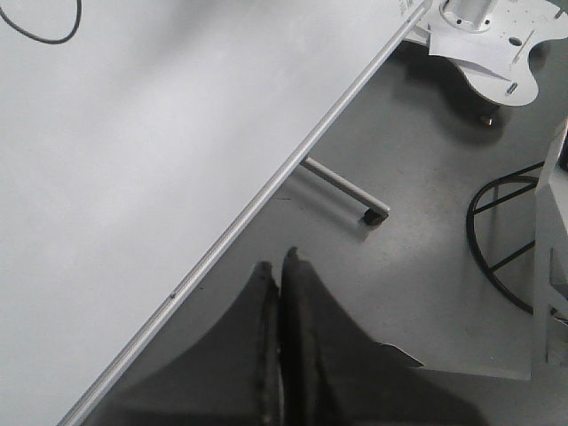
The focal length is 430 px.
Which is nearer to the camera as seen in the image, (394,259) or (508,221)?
(394,259)

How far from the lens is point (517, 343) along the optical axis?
116.8 centimetres

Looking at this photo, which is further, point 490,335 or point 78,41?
point 490,335

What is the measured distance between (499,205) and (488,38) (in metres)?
0.716

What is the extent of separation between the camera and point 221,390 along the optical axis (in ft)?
0.198

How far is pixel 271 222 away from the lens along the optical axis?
4.105 feet

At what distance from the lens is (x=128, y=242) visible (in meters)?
0.356

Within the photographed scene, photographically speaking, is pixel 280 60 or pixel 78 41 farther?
pixel 280 60

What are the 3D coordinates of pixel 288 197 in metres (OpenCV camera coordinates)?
(0.012, 0.012, 1.304)

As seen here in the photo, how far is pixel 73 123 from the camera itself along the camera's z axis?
12.06 inches

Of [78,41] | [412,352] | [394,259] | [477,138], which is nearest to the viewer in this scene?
[78,41]

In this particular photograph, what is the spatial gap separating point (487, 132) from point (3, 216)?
5.205ft

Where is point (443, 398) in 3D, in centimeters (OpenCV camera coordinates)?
(2.2, 2.8, 6.0)

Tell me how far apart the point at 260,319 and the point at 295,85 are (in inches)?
15.65

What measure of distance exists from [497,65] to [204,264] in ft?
5.181

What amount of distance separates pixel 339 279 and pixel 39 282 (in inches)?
37.34

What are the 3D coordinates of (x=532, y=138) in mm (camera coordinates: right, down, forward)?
(895, -196, 1584)

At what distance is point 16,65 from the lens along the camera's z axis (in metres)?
0.273

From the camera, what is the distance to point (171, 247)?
0.387m

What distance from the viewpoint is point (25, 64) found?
0.277m

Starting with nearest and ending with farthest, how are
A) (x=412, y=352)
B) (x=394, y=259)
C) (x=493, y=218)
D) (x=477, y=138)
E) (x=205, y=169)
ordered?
(x=205, y=169)
(x=412, y=352)
(x=394, y=259)
(x=493, y=218)
(x=477, y=138)

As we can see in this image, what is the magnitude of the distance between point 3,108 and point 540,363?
59.2 centimetres

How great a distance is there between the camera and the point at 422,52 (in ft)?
5.726
